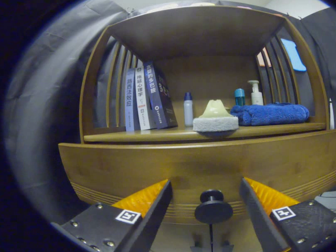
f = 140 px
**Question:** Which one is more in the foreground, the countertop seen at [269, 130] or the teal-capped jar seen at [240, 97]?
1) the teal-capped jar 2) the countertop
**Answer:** 2) the countertop

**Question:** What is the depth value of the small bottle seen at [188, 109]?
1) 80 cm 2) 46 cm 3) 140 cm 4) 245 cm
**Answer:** 2) 46 cm

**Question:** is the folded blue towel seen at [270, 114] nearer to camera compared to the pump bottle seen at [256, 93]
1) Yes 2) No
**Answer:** 1) Yes

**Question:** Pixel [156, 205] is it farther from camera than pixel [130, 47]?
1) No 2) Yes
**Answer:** 1) No

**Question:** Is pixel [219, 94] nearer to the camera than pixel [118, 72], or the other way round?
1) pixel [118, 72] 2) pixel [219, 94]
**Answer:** 1) pixel [118, 72]

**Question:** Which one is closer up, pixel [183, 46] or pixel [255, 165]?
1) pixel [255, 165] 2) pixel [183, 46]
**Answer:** 1) pixel [255, 165]

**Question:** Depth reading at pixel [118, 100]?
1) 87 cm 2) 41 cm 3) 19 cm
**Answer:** 2) 41 cm

